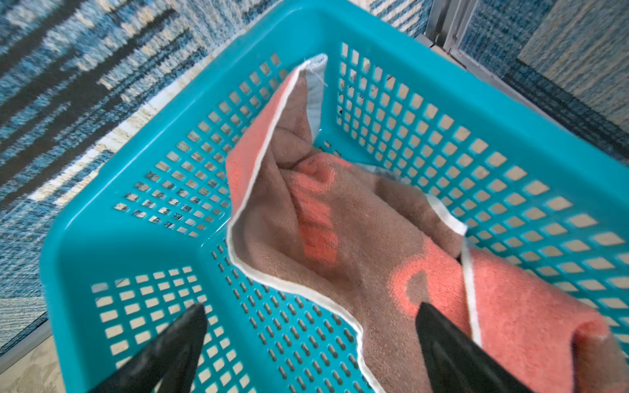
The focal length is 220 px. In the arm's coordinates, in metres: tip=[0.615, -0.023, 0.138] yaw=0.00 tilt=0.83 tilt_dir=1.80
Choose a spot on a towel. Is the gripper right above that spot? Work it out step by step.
Towel: at (337, 235)
Going straight down, the gripper lands at: (328, 305)
Offset right in the picture ≈ 0.006 m
Offset up in the picture ≈ 0.043 m
Picture right, in the arm's axes = (cos(yaw), sin(yaw)) = (cos(0.00), sin(0.00)) = (1.000, 0.000)
Picture up, in the arm's axes = (-sin(yaw), cos(yaw)) = (0.000, 1.000)
Move = offset right × picture right + offset up × picture up = 0.006 × (1.000, 0.000) + 0.043 × (0.000, 1.000) = (0.006, 0.043) m
Goal = tip + move = (0.615, -0.023) + (0.006, 0.043) = (0.621, 0.020) m
Distance to move = √(0.006² + 0.043²) = 0.043 m
Lined up (within 0.02 m)? 0.043 ≥ 0.02, so no
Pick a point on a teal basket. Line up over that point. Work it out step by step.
Teal basket: at (134, 255)
Going straight down, the gripper lands at: (328, 305)
Offset right in the picture ≈ -0.160 m
Offset up in the picture ≈ 0.033 m
Picture right, in the arm's axes = (cos(yaw), sin(yaw)) = (cos(0.00), sin(0.00)) = (1.000, 0.000)
Picture up, in the arm's axes = (-sin(yaw), cos(yaw)) = (0.000, 1.000)
Move = offset right × picture right + offset up × picture up = -0.160 × (1.000, 0.000) + 0.033 × (0.000, 1.000) = (-0.160, 0.033) m
Goal = tip + move = (0.615, -0.023) + (-0.160, 0.033) = (0.455, 0.010) m
Distance to move = √((-0.160)² + 0.033²) = 0.163 m
Already lined up (within 0.02 m)? 0.163 ≥ 0.02, so no
